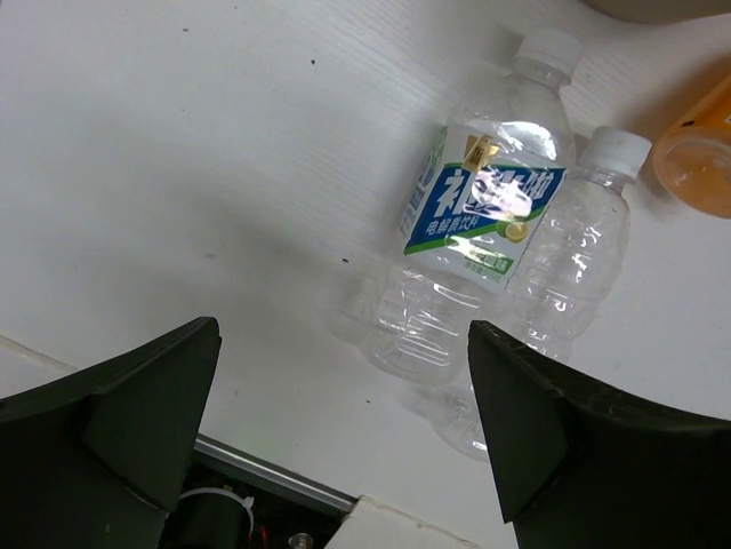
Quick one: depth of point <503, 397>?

4.5 inches

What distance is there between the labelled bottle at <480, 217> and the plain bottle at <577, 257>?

2.6 inches

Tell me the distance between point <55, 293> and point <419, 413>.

10.5 inches

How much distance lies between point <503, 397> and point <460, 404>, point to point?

9.3 inches

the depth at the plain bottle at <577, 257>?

9.6 inches

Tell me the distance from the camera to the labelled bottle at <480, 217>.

8.8 inches

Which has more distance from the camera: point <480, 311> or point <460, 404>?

point <460, 404>

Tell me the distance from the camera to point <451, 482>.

14.4 inches

